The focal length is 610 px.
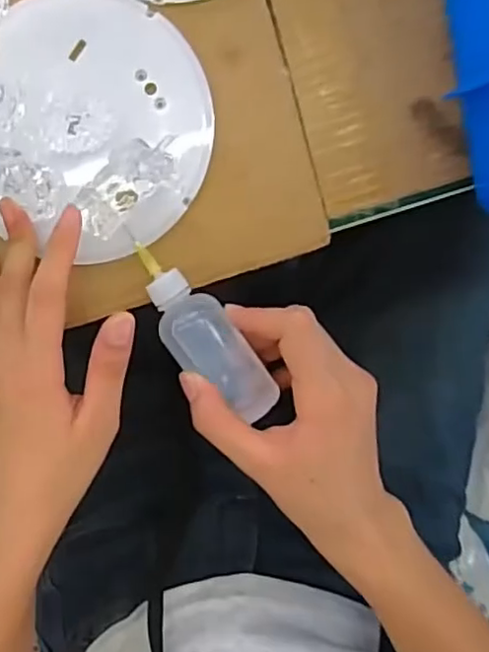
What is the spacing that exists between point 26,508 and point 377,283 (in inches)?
12.38

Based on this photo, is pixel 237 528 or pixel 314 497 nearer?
pixel 314 497

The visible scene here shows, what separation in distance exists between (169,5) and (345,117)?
4.08 inches

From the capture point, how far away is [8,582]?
0.918 ft

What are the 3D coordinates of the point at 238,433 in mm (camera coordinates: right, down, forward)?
(-6, 52, 303)

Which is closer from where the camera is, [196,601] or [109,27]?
[109,27]

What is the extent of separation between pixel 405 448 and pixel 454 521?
0.070 meters

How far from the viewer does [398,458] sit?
0.473 meters

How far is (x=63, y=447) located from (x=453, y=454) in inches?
12.26

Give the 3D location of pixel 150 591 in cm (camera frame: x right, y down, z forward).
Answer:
(-6.6, 17.8, 41.1)

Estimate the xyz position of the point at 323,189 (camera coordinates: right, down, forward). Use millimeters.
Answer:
(36, -70, 327)

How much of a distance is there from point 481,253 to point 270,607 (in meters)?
0.290

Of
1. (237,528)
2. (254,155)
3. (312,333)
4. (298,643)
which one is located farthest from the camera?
(237,528)

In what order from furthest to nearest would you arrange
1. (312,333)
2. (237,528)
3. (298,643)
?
(237,528) > (298,643) > (312,333)

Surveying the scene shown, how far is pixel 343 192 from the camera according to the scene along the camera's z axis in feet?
1.081

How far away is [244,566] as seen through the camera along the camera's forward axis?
417 millimetres

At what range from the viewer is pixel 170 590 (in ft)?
1.347

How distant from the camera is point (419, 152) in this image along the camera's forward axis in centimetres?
33.3

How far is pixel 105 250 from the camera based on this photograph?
305 millimetres

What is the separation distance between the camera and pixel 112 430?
0.942ft

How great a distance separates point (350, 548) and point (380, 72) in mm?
236

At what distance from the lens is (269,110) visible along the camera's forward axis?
1.035 ft
